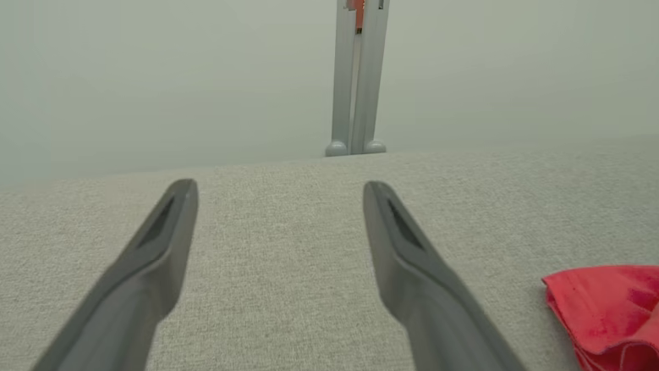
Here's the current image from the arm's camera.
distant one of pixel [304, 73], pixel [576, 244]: Pixel [304, 73]
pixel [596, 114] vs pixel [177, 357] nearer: Pixel [177, 357]
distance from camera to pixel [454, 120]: 778 millimeters
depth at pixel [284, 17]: 622 millimeters
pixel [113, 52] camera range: 582 millimeters
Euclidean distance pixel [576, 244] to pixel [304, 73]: 476 millimeters
